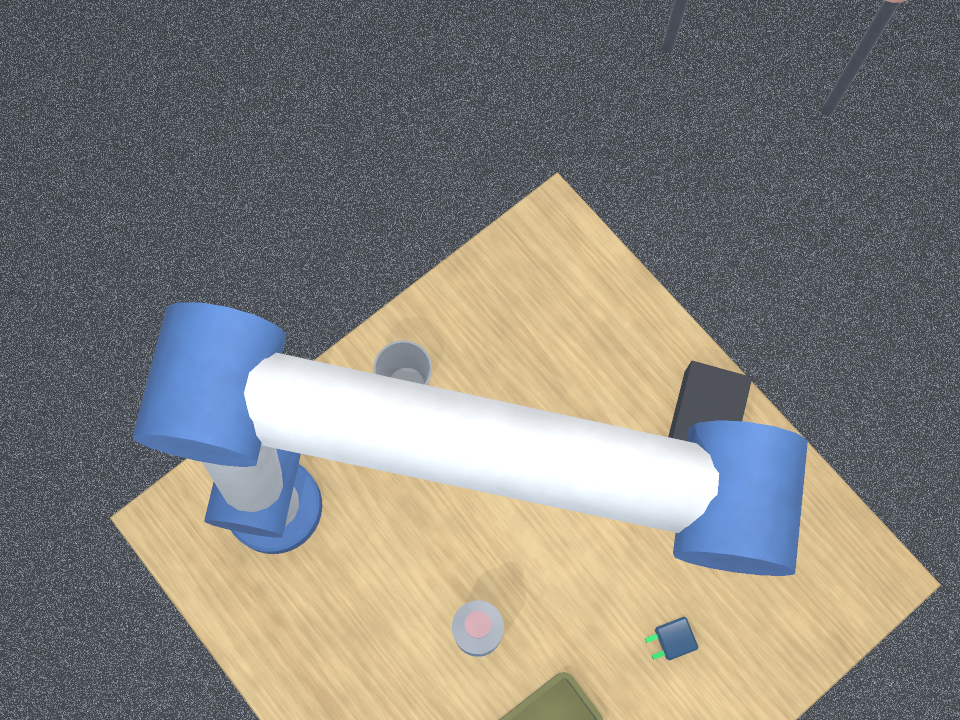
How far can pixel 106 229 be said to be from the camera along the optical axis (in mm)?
2458

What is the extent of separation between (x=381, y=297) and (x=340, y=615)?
1052 millimetres

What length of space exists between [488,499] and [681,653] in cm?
31.2

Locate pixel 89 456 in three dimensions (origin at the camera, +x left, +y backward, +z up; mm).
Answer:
(789, -2320, -195)

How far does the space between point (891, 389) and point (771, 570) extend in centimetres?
160.7

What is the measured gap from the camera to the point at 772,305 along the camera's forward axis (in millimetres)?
2411

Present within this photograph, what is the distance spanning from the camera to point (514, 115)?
8.315 feet

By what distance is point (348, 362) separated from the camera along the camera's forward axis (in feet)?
5.128

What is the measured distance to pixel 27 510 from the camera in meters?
2.290

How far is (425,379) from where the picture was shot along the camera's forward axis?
5.014 ft

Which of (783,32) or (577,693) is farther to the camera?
(783,32)

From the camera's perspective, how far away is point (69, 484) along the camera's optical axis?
7.560 feet

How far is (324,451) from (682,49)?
1972 mm

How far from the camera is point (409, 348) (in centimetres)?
149.9

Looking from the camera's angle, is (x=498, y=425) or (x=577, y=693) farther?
(x=577, y=693)

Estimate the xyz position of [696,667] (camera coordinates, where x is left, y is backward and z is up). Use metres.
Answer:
(-0.274, -1.451, -0.389)

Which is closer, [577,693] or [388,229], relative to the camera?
[577,693]

